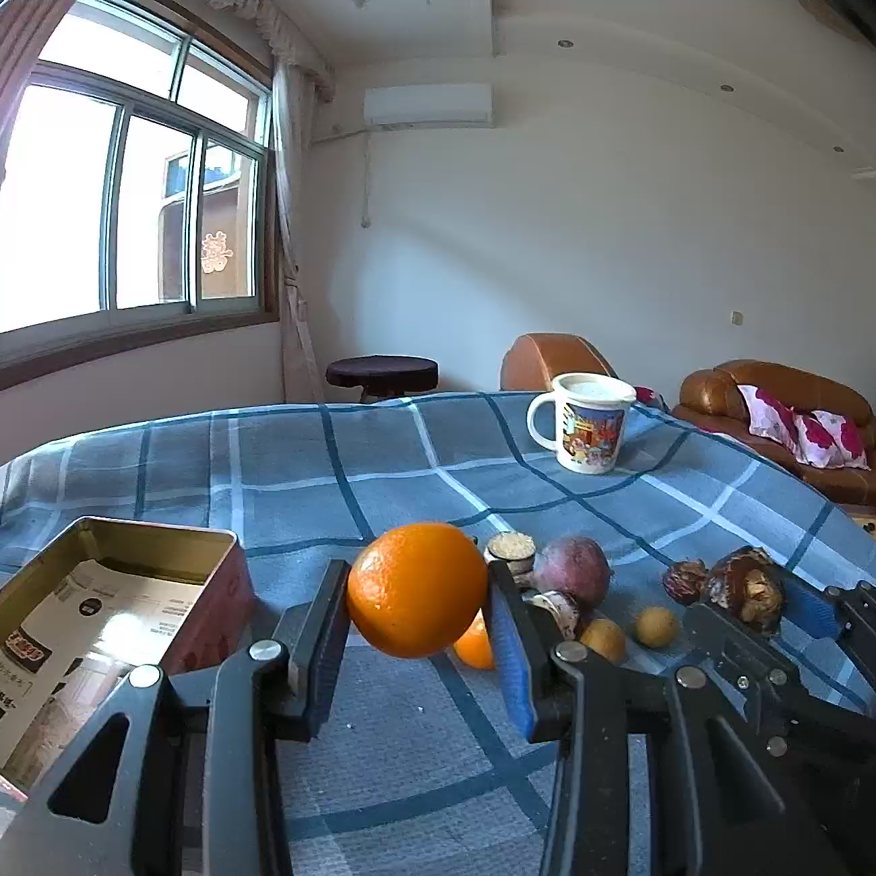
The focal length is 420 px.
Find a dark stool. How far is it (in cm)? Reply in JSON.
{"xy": [381, 378], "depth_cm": 212.7}
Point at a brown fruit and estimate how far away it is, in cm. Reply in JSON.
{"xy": [602, 637], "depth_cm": 19.3}
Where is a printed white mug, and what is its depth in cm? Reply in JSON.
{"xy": [591, 403], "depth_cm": 40.7}
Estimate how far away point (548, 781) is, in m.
0.13
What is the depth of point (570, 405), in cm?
42.7
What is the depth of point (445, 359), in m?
2.59
